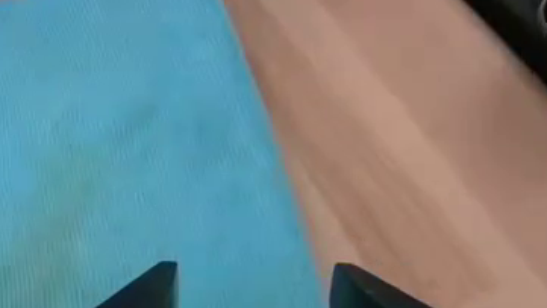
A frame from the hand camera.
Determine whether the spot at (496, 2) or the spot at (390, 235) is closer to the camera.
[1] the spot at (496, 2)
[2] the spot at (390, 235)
2
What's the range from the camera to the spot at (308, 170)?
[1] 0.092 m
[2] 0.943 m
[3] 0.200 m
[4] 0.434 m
3
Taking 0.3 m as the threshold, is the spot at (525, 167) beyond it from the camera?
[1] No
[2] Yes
1
